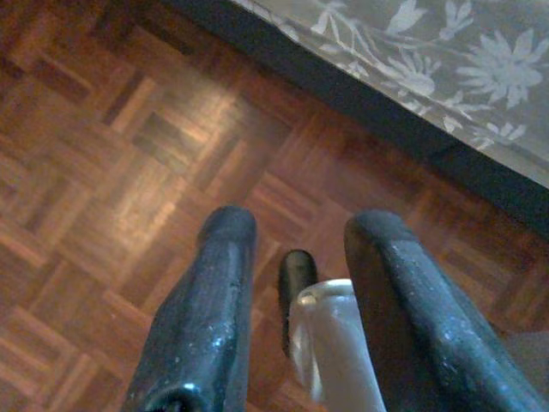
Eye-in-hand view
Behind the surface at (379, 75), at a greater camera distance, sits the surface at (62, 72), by 247 millimeters.
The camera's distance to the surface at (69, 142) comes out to 663 millimeters.
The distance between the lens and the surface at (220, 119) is 672 millimeters.
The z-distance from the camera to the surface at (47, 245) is 648 millimeters.
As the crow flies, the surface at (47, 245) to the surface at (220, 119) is 405 millimeters.
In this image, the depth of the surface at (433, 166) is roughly 665 millimeters.
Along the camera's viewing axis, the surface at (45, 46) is 675 millimeters out.
